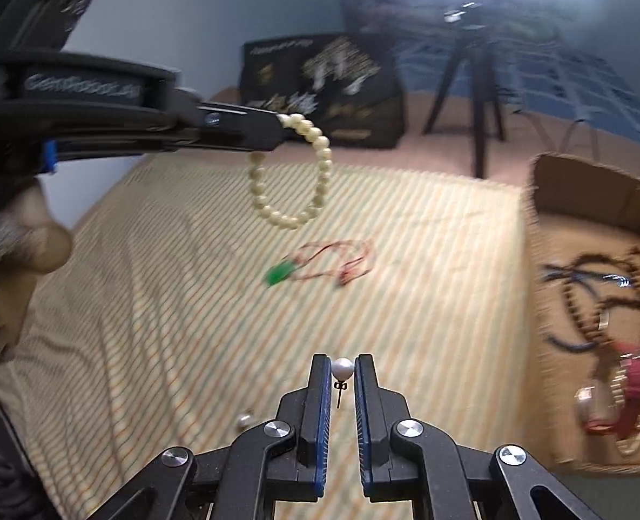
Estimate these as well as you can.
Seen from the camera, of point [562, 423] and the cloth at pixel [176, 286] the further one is the cloth at pixel [176, 286].
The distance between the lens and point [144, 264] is 34.0 cm.
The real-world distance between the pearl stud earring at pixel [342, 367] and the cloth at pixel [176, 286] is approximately 23.7 cm.
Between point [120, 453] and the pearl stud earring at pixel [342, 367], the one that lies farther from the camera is point [120, 453].
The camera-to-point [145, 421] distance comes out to 21.9 cm.
